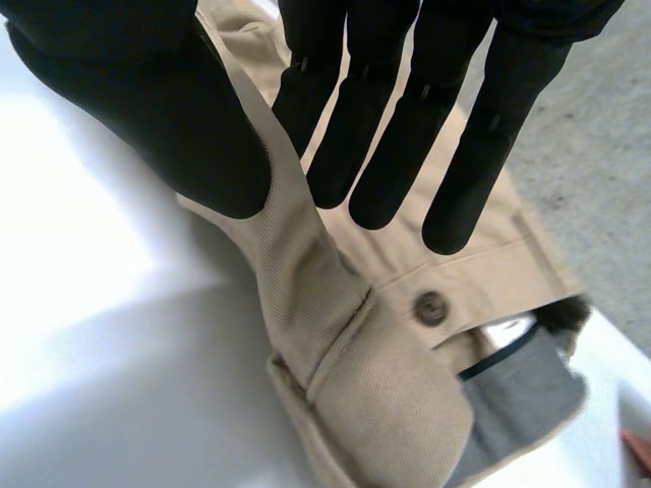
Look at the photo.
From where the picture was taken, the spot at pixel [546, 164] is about 60.6 centimeters away.
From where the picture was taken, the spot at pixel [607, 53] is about 53.6 centimeters away.
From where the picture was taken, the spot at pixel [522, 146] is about 62.0 centimeters away.
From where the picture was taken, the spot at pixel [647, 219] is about 54.6 centimeters away.
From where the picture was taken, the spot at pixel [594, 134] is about 56.3 centimeters away.
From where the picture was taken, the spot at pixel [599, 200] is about 57.5 centimeters away.
